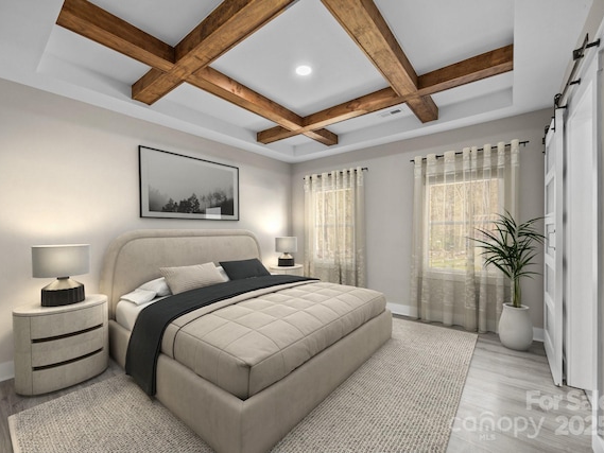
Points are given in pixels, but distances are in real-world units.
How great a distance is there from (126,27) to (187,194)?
199 centimetres

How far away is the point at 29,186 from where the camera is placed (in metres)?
2.47

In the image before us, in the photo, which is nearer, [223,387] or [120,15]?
[223,387]

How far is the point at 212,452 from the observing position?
1597mm

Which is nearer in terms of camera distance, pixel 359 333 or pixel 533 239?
pixel 359 333

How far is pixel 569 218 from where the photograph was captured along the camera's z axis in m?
2.20

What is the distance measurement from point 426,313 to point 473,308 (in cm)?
57

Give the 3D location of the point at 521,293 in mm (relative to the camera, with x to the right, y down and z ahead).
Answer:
(2471, 753, 3292)

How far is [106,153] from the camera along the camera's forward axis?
2976 mm

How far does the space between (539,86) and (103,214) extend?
4373 mm

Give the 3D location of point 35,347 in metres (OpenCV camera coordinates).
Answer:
(-1.98, 0.90, 2.09)

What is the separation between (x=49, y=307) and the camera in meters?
2.25

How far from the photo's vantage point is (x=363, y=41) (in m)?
2.04

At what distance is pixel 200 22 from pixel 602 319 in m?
2.96

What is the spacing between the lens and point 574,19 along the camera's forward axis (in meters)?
1.79

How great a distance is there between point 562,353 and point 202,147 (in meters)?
4.27

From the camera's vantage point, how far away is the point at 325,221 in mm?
4885

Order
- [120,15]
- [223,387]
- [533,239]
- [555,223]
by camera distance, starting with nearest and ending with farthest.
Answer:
[223,387] < [120,15] < [555,223] < [533,239]

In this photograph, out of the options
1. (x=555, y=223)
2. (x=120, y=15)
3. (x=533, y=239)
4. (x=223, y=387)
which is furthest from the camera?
(x=533, y=239)

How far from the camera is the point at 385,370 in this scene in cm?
249

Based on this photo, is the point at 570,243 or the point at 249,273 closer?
the point at 570,243

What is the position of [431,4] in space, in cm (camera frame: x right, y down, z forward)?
(86, -147, 192)

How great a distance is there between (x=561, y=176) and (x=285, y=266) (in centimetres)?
342
